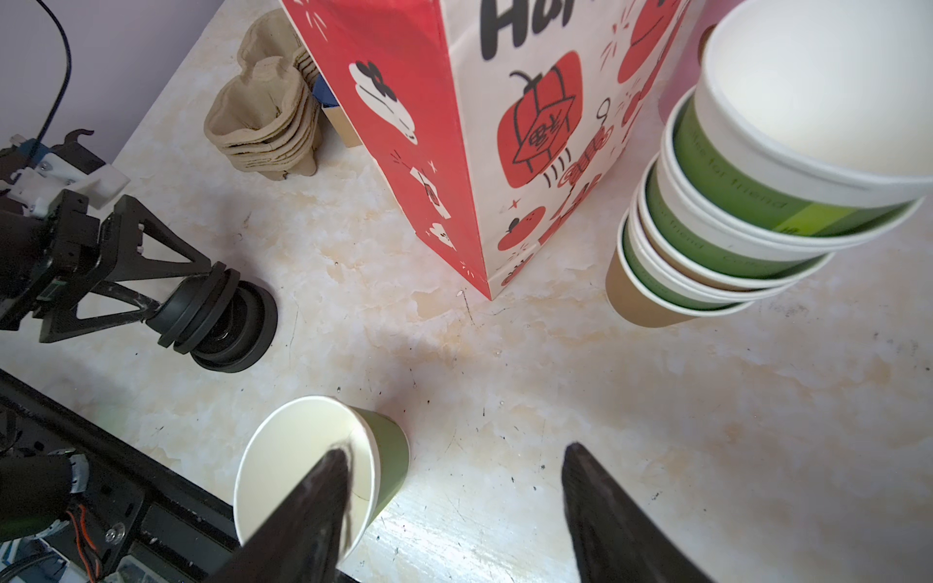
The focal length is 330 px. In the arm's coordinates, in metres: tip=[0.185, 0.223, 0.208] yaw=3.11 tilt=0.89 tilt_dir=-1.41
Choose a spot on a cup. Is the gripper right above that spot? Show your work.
Cup: pixel (312, 426)
Spot straight below the gripper: (502, 437)
Error right in the picture ≈ -0.110 m
Error up in the picture ≈ 0.009 m
Picture right, in the arm's axes = (cos(yaw), sin(yaw)) = (cos(3.11), sin(3.11)) = (-1.000, 0.032)
Picture up, in the arm's axes = (-sin(yaw), cos(yaw)) = (-0.032, -1.000)
Move = error right × picture right + error up × picture up = -0.110 × (-1.000, 0.032) + 0.009 × (-0.032, -1.000) = (0.110, -0.013) m
Goal = tip + move = (0.185, 0.223) + (0.110, -0.013) = (0.295, 0.210) m
Length of the move = √(0.110² + (-0.013)²) = 0.111 m
Lined up (within 0.02 m)? 0.111 ≥ 0.02, so no
